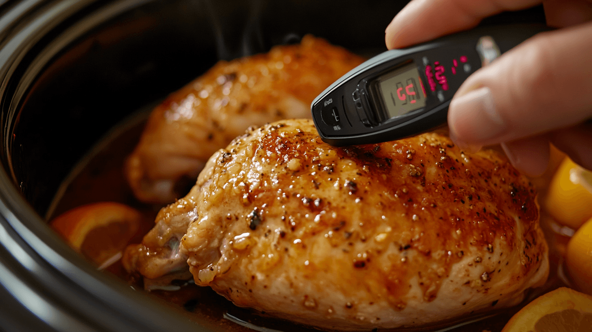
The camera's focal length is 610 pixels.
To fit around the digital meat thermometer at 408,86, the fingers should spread 37 mm.
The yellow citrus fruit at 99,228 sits 340 mm from the camera.
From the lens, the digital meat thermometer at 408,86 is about 258 mm away.
